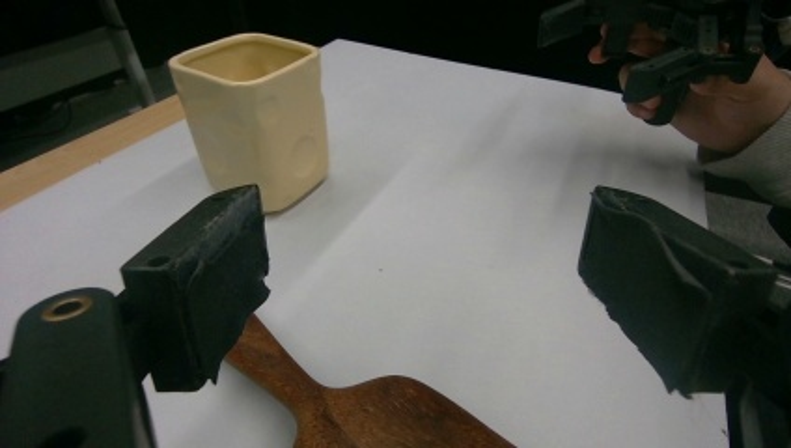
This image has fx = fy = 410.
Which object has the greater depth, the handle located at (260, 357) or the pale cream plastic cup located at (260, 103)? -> pale cream plastic cup
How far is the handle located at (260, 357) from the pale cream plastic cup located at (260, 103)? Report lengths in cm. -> 15.4
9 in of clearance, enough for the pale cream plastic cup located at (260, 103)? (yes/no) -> Yes.
